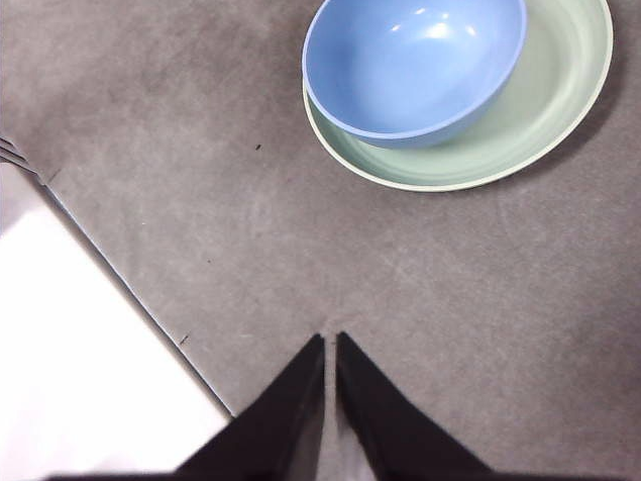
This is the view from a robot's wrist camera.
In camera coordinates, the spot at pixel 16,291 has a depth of 406 millimeters.
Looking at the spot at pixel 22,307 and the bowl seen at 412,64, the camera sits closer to the bowl seen at 412,64.
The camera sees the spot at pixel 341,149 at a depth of 323 millimeters.
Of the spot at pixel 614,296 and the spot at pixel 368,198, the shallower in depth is the spot at pixel 614,296.
